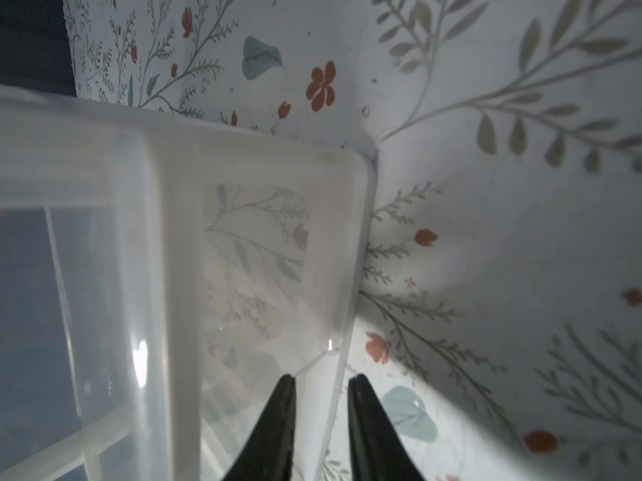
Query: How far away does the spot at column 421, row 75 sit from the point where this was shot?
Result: Approximately 80 mm.
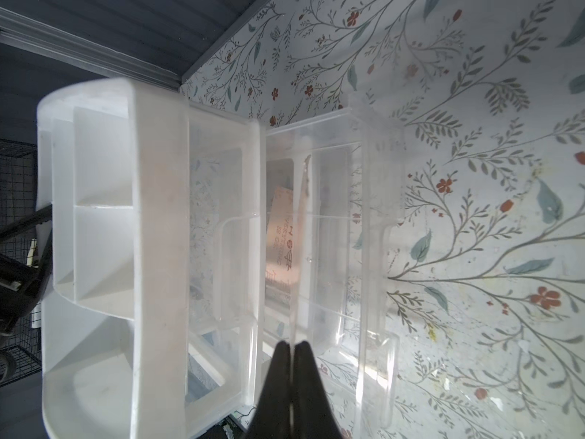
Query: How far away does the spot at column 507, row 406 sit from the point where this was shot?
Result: Approximately 200 mm.
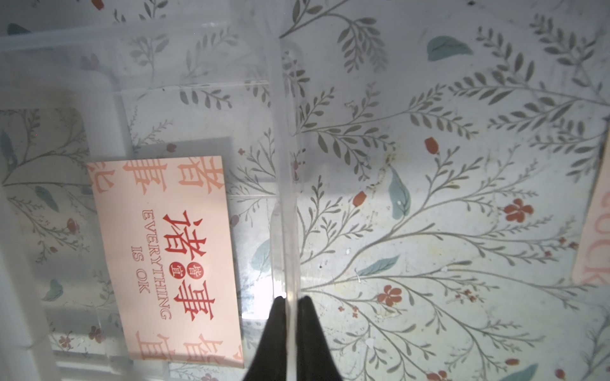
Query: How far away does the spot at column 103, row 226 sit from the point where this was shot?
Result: Approximately 156 mm.
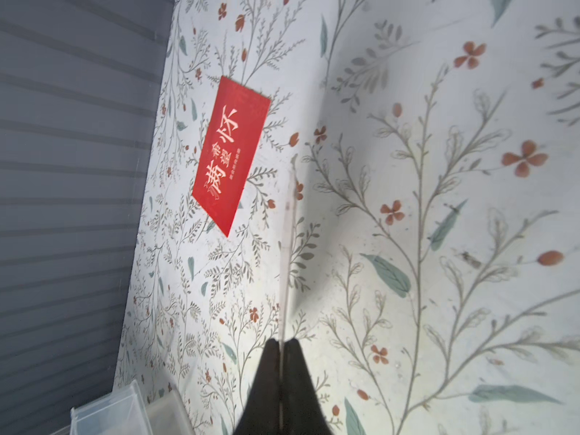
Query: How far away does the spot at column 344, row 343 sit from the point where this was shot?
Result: Approximately 180 mm.
